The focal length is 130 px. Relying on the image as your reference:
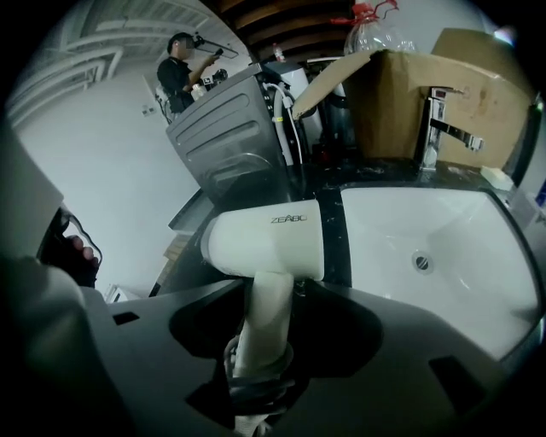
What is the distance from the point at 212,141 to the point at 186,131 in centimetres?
14.7

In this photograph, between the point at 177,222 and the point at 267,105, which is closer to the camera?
the point at 267,105

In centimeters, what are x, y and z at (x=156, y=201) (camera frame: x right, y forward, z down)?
(-152.9, 133.4, -20.2)

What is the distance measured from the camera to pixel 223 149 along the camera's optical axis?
47.8 cm

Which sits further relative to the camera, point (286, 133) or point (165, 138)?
point (165, 138)

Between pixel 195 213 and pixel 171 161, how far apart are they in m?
0.895

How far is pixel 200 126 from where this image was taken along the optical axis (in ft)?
1.368

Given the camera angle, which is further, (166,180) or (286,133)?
(166,180)

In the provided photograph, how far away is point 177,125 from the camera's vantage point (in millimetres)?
423

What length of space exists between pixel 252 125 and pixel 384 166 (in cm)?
41.0

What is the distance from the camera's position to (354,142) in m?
1.026

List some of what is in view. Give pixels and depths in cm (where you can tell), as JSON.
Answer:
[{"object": "dark sink counter", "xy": [333, 242]}, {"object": "white hair dryer", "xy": [266, 241]}, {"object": "white basin", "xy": [443, 230]}, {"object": "faucet", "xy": [439, 115]}, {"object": "grey metal appliance", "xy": [235, 137], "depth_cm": 43.1}, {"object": "open cardboard box", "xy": [401, 93]}]

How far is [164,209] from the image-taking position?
143.3 cm

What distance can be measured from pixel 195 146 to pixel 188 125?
0.095 metres

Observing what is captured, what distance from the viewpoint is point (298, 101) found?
13.65 inches

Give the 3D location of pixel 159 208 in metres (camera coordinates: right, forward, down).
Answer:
(-1.504, 1.377, -0.114)

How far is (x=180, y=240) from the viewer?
143.8 cm

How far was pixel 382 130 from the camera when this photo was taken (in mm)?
247
